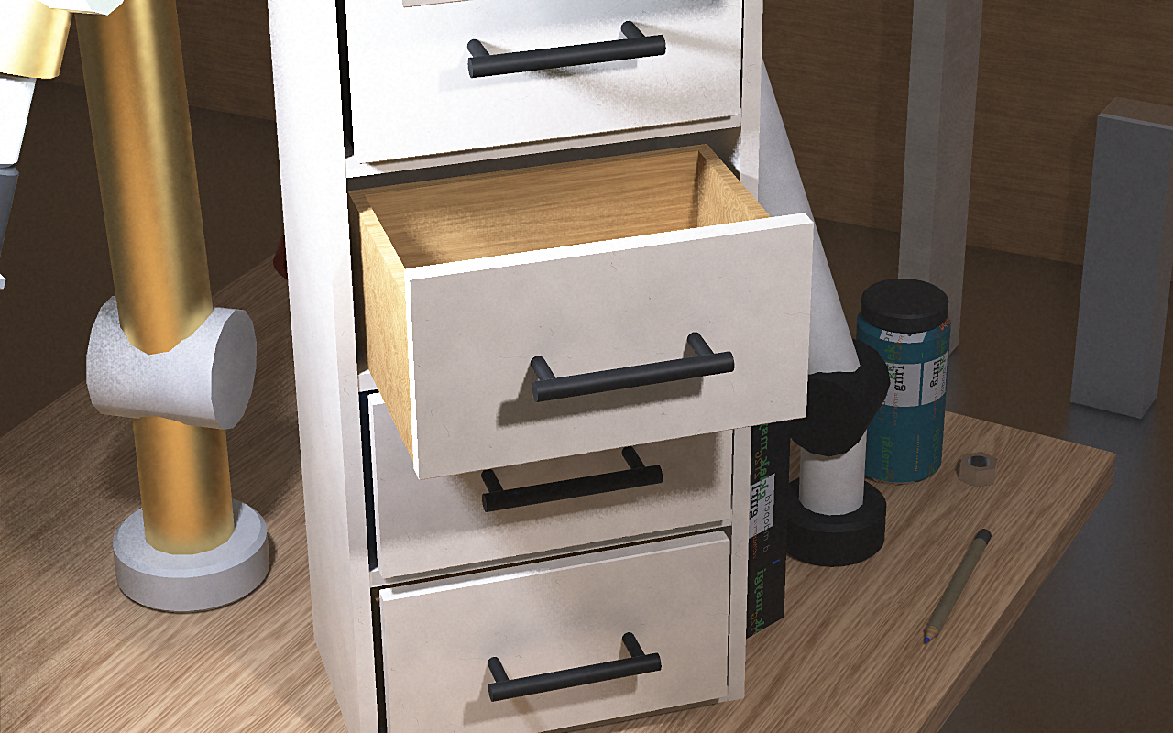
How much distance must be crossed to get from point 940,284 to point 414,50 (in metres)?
2.608

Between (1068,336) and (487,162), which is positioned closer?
(487,162)

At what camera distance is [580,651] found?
1.550 meters

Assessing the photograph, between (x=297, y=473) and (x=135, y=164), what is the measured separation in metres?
0.380

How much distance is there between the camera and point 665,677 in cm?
157.9

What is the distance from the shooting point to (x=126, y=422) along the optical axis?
6.375 feet

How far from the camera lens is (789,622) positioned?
169.6 cm

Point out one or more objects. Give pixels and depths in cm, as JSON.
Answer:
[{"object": "pen", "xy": [957, 585], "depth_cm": 171.7}]

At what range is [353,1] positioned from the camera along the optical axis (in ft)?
4.297

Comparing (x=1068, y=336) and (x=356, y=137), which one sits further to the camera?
(x=1068, y=336)

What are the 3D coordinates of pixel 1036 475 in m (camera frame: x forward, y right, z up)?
(1.863, 0.335, -0.081)

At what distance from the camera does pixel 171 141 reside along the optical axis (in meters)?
1.564

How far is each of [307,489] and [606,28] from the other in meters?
0.409

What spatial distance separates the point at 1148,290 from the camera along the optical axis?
145.63 inches

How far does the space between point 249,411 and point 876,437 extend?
1.612 ft

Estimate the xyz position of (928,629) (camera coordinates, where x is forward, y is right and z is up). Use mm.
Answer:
(1674, 229, -175)

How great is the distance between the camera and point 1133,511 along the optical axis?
3571mm

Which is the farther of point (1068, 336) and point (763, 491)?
point (1068, 336)
